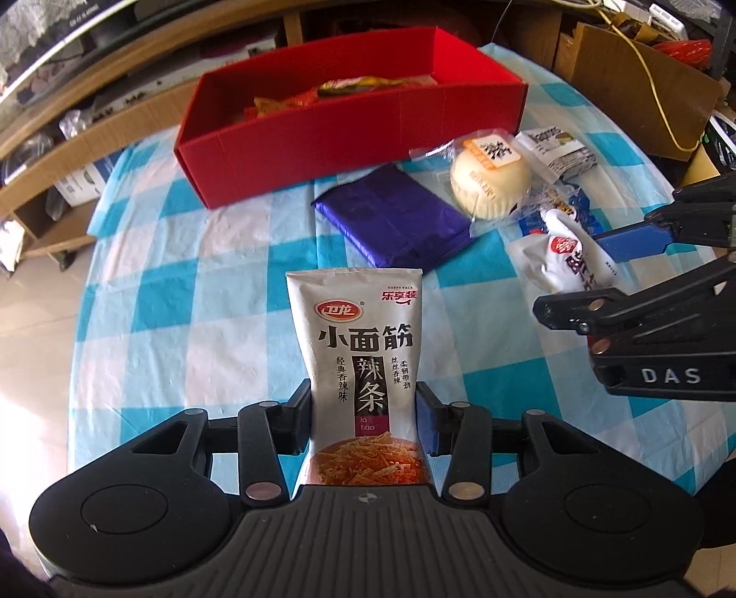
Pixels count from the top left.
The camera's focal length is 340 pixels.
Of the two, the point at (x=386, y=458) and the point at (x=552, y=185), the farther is the point at (x=552, y=185).
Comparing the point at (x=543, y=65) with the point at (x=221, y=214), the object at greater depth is the point at (x=543, y=65).
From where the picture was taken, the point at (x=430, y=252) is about 21.8 cm away.
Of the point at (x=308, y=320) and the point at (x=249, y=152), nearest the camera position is the point at (x=308, y=320).
